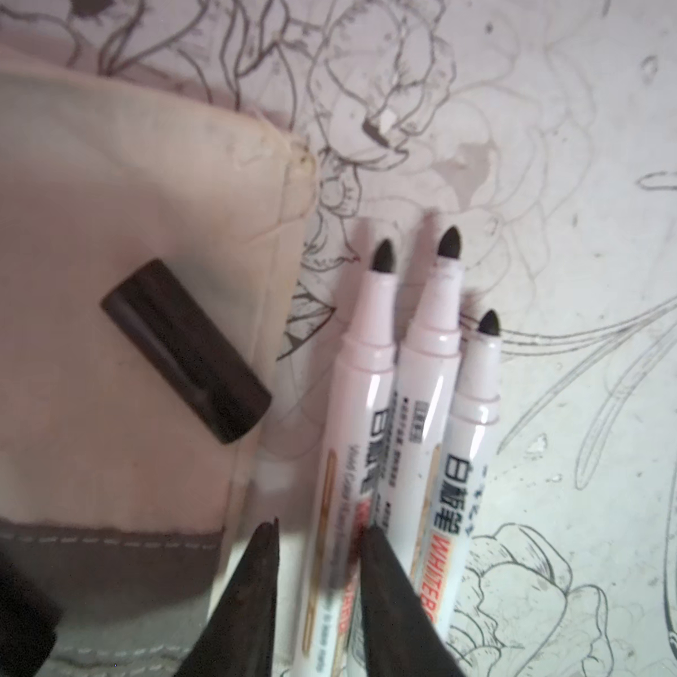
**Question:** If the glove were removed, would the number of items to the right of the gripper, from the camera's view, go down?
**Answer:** no

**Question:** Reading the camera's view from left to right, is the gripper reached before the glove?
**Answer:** no

